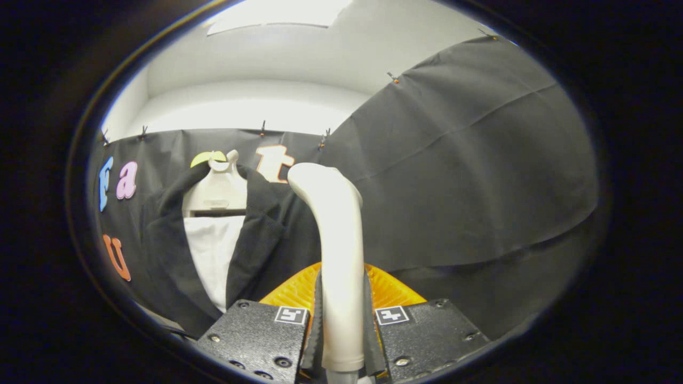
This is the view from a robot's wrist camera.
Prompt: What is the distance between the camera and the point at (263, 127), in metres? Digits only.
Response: 0.816

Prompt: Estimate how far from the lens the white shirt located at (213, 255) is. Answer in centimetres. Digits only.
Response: 18.3

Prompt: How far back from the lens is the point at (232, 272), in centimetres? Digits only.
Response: 17.4

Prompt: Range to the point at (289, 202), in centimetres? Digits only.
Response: 27.4

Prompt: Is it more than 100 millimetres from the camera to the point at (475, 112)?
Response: yes

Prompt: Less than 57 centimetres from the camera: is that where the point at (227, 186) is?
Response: yes

